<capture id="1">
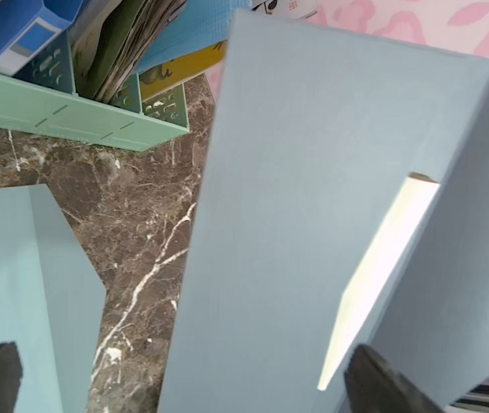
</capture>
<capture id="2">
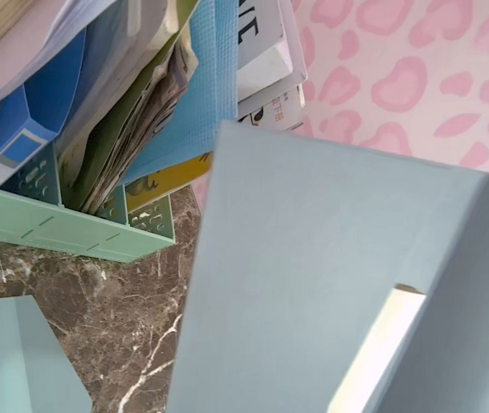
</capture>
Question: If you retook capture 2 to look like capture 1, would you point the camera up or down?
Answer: down

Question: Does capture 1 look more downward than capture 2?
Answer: yes

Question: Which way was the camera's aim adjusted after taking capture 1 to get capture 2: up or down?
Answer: up

